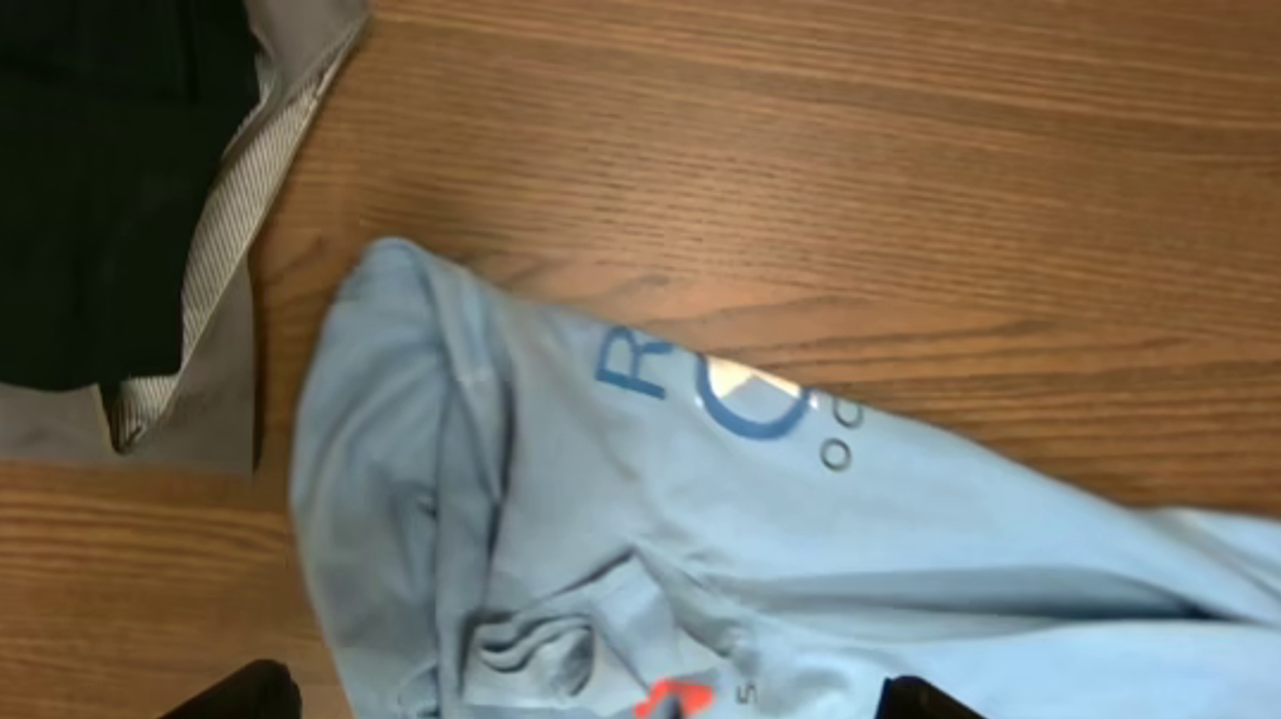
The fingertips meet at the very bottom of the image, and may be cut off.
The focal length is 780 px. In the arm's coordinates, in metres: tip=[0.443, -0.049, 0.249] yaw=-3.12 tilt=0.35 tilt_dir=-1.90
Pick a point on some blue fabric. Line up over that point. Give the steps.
Blue fabric: pixel (644, 546)
Going straight down, the gripper lands at: (518, 433)
Gap right in the picture ~ 0.058 m
Gap up in the picture ~ -0.054 m
Picture right, in the arm's axes = (cos(yaw), sin(yaw)) = (cos(-3.12), sin(-3.12)) = (-1.000, -0.022)
Picture up, in the arm's axes = (-sin(yaw), cos(yaw)) = (0.022, -1.000)
Move = gap right * picture right + gap up * picture up = 0.058 * (-1.000, -0.022) + (-0.054) * (0.022, -1.000) = (-0.059, 0.053) m
Goal = tip + move = (0.443, -0.049) + (-0.059, 0.053) = (0.384, 0.004) m
Length of the move = sqrt((-0.059)**2 + 0.053**2) = 0.079 m
Already lined up (within 0.02 m)? 0.079 >= 0.02, so no
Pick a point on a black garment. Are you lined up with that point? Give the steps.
Black garment: pixel (34, 120)
Going straight down, the gripper lands at: (518, 433)
Gap right in the picture ~ -0.131 m
Gap up in the picture ~ 0.099 m
Picture right, in the arm's axes = (cos(yaw), sin(yaw)) = (cos(-3.12), sin(-3.12)) = (-1.000, -0.022)
Picture up, in the arm's axes = (-sin(yaw), cos(yaw)) = (0.022, -1.000)
Move = gap right * picture right + gap up * picture up = -0.131 * (-1.000, -0.022) + 0.099 * (0.022, -1.000) = (0.133, -0.096) m
Goal = tip + move = (0.443, -0.049) + (0.133, -0.096) = (0.576, -0.145) m
Length of the move = sqrt(0.133**2 + (-0.096)**2) = 0.164 m
Lined up (within 0.02 m)? 0.164 >= 0.02, so no
